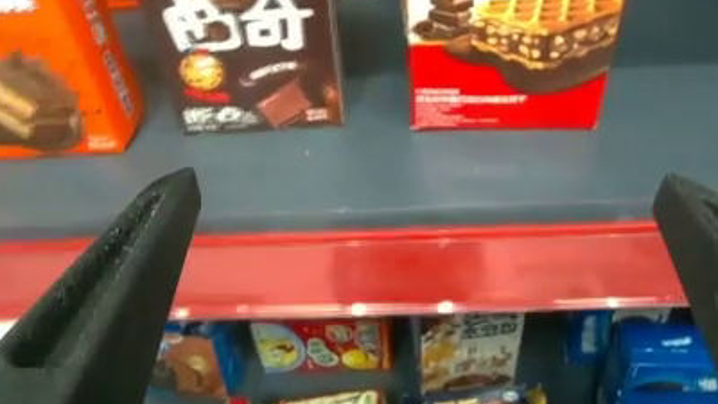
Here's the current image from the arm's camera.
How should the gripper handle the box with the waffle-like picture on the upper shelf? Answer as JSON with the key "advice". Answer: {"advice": "Grip it gently by its two sides so the carton is not crushed, then lift it clear of the shelf before moving it away."}
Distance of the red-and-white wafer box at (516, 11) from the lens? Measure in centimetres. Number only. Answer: 26.1
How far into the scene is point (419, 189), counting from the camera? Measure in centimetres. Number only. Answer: 26.7
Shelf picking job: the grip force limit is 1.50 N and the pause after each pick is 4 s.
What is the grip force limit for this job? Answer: 1.50 N
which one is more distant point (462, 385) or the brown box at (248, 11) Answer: point (462, 385)
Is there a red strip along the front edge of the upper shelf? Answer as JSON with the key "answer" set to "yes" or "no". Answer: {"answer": "yes"}
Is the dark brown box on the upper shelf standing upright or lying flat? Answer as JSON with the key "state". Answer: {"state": "upright"}
